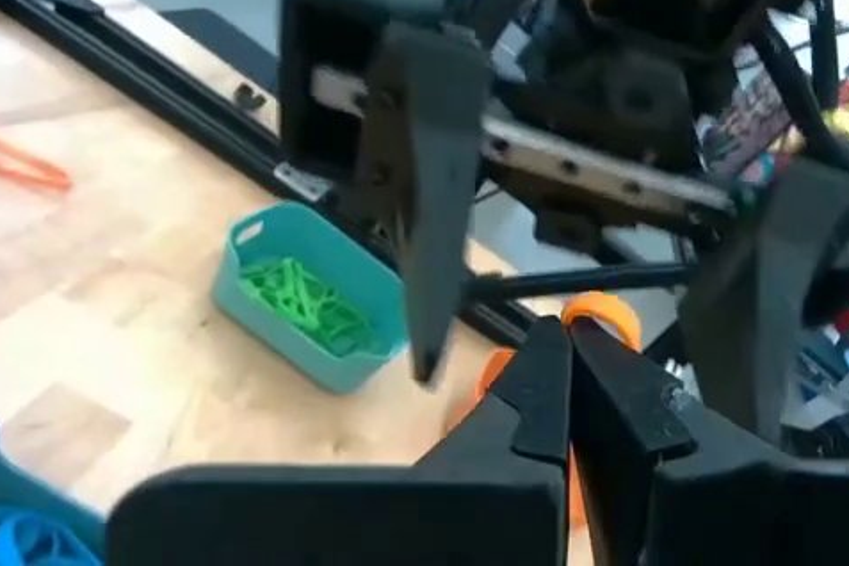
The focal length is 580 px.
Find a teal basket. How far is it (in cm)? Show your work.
Pixel: (287, 230)
Endpoints: (231, 232), (392, 356)
Size in pixels = √((392 - 231)² + (356 - 232)²) = 203 px
Physical size ≈ 16.0 cm
Distance from the camera = focal length × physical size / size in pixels = 580 × 16.0 / 203 = 45.7 cm
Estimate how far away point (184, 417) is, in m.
0.357
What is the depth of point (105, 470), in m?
0.309
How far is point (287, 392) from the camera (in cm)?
41.8
